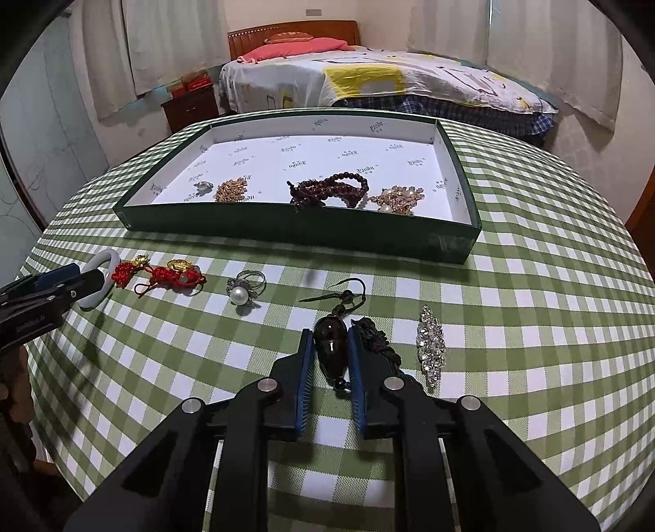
Seen from the camera, pixel 484,114 lies at a depth of 65.3 centimeters.
In camera coordinates, pixel 404,265 has a depth of 15.9 centimeters.
Of pixel 330,418 and pixel 184,305, nearest the camera position is pixel 330,418.
